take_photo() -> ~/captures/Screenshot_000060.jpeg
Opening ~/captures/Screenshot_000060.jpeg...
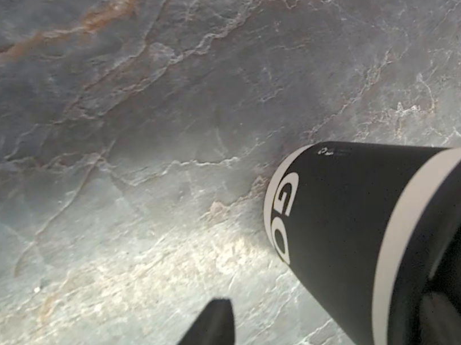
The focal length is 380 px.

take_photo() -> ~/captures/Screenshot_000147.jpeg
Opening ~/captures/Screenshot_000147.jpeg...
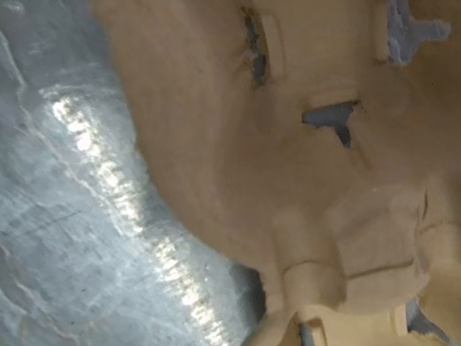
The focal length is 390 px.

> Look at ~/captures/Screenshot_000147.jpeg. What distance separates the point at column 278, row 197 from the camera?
~0.110 meters.
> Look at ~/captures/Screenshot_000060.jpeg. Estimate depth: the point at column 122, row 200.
~0.175 meters.
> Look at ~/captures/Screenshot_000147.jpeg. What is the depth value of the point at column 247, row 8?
~0.119 meters.
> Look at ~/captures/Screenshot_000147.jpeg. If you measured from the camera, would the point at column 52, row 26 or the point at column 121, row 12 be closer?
The point at column 121, row 12.
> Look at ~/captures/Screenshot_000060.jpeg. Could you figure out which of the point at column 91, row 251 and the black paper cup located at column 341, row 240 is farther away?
The point at column 91, row 251.
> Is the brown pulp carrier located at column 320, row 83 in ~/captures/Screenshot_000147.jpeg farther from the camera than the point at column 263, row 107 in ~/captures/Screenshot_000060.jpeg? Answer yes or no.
No.
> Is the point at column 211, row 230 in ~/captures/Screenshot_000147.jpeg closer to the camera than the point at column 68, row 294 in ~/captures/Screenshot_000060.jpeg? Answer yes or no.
Yes.
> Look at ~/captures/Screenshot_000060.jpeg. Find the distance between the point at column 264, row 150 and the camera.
~0.194 meters.
